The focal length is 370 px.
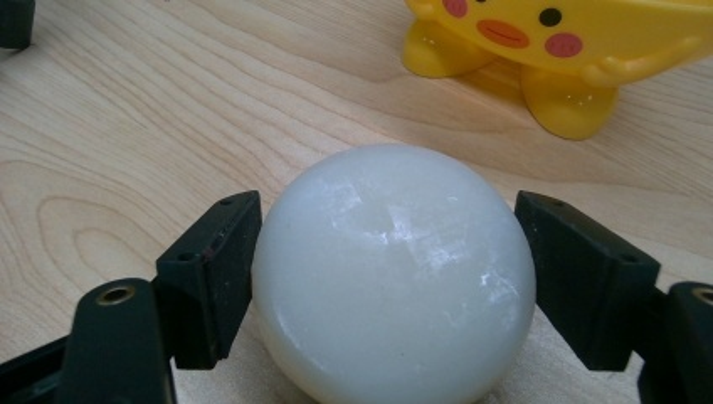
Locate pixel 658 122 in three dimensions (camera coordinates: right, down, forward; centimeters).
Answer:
(11.9, -3.1, 14.3)

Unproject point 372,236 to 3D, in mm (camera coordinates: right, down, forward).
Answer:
(3, 7, 75)

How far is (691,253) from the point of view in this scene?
11.7 cm

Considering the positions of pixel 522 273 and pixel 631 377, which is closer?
pixel 522 273

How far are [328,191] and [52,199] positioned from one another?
0.376 ft

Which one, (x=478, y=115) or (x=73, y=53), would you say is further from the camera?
(x=73, y=53)

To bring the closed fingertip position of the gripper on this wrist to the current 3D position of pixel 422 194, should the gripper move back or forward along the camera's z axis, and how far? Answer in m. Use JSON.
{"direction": "back", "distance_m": 0.033}

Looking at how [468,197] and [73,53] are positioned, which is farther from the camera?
[73,53]

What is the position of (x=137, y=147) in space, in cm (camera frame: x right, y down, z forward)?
(-8.5, -2.1, 14.2)

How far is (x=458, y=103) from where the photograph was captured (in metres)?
0.150

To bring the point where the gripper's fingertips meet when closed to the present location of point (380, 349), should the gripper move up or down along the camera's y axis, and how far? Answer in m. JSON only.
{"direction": "down", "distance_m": 0.020}

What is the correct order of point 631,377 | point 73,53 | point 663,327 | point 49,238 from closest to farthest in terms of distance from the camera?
point 663,327, point 631,377, point 49,238, point 73,53

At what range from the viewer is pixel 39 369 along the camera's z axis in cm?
5.7

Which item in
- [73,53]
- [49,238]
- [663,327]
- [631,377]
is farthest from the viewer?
[73,53]

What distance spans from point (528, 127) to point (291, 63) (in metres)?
0.104

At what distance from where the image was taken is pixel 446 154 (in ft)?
0.451

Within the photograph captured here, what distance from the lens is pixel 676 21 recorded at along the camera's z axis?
9.2cm

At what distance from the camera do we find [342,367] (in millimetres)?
67

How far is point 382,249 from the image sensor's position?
0.073 meters

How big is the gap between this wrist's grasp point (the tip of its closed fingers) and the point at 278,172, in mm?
47

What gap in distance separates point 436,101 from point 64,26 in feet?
0.615

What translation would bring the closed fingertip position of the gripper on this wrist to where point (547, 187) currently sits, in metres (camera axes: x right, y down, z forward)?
(0.059, -0.012, 0.017)

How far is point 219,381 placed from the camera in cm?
10.1

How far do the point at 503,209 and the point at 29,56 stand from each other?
0.713 feet

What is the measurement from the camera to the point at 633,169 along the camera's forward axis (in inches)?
5.22

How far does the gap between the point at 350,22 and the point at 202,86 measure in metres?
0.076
